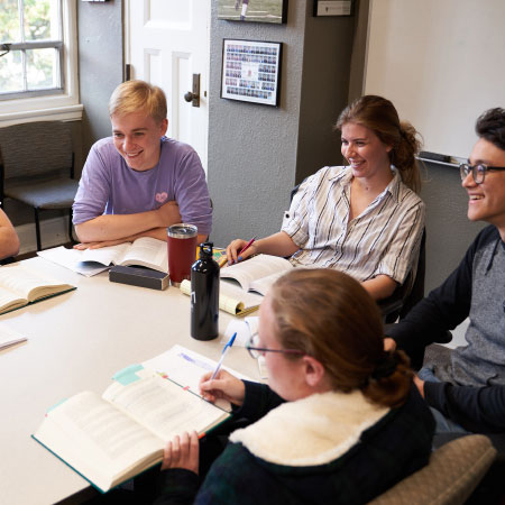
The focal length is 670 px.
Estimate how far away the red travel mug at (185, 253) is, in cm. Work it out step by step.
Edges: (178, 223), (180, 282)
Physical size ≈ 17.5 cm
Apparent size = √((180 − 178)² + (282 − 223)²) = 59 px
Depth = focal length × physical size / apparent size = 670 × 17.5 / 59 = 198.7 cm
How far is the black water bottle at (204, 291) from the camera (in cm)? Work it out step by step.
Edges: (204, 242), (204, 341)
Physical size ≈ 24.4 cm
Apparent size = 341 − 242 = 99 px
Depth = focal length × physical size / apparent size = 670 × 24.4 / 99 = 165.1 cm
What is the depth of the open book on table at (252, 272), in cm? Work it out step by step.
Edges: (223, 279), (284, 258)
Physical size ≈ 19.5 cm
Apparent size = √((284 − 223)² + (279 − 258)²) = 65 px
Depth = focal length × physical size / apparent size = 670 × 19.5 / 65 = 201.0 cm
